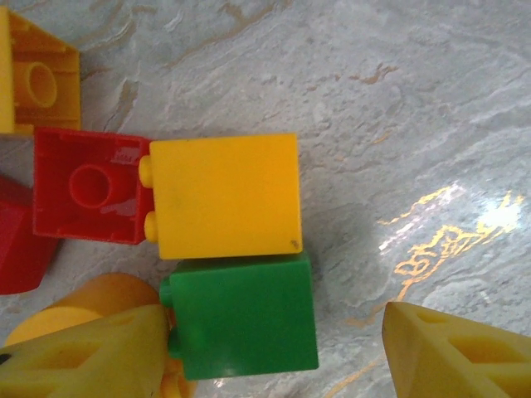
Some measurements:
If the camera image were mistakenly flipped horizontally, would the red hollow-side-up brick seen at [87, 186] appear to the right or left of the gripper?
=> right
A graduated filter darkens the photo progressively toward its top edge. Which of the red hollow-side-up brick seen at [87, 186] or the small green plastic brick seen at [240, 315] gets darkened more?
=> the red hollow-side-up brick
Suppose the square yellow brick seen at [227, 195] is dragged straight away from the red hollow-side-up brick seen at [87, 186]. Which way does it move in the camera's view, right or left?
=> right
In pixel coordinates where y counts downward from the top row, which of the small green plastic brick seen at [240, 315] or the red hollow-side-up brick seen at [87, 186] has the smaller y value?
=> the red hollow-side-up brick
